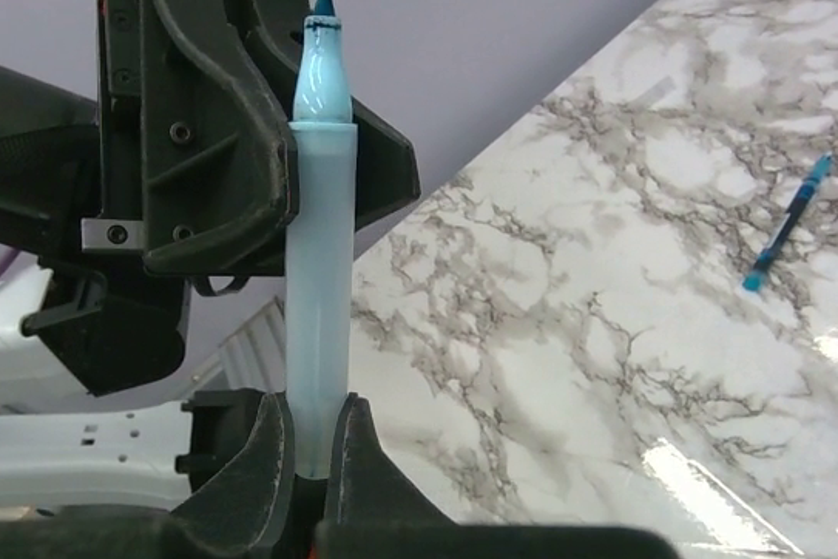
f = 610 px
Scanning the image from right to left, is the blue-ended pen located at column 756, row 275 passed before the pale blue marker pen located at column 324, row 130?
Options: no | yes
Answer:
yes
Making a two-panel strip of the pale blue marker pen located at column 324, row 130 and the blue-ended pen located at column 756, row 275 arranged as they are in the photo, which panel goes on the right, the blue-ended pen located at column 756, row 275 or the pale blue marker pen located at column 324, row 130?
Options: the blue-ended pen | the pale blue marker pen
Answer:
the blue-ended pen
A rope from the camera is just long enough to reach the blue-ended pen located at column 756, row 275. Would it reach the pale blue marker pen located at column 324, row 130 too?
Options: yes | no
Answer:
yes
